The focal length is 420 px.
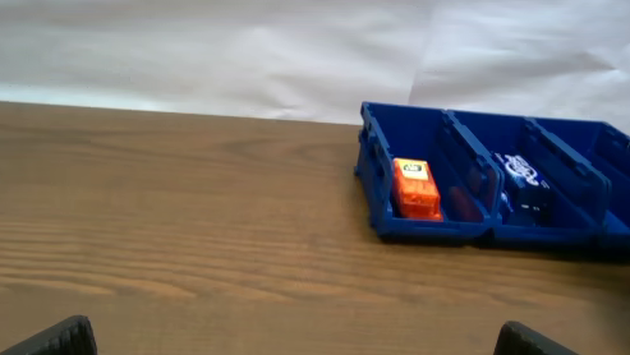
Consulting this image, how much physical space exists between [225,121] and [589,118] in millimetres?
549

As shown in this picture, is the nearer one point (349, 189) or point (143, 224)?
point (143, 224)

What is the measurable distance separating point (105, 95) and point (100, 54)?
2.34 inches

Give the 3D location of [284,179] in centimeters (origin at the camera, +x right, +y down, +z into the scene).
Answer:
(-3.6, 0.2, 47.8)

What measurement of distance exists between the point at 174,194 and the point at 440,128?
306 mm

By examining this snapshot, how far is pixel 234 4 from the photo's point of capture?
1.772 ft

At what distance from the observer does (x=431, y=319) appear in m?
0.323

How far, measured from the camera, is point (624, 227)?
45.6 centimetres

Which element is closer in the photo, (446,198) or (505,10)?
(446,198)

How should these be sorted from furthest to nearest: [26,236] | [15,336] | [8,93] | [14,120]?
[8,93]
[14,120]
[26,236]
[15,336]

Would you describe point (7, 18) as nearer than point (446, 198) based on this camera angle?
No

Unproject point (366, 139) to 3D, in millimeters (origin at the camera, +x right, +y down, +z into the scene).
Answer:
(55, -41, 463)

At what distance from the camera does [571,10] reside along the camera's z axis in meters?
0.566

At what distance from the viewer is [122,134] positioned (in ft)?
1.726

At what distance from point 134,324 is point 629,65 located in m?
0.710

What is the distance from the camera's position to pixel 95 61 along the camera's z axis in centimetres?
56.4

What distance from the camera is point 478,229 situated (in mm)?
383

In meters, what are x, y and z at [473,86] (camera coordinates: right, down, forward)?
(0.225, -0.130, 0.613)

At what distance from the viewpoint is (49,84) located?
0.576 m

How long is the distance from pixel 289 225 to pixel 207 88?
29.0 centimetres

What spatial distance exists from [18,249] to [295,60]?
15.92 inches

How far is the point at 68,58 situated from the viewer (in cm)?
55.8

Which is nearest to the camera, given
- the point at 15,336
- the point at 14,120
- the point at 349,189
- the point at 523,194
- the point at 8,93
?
the point at 15,336
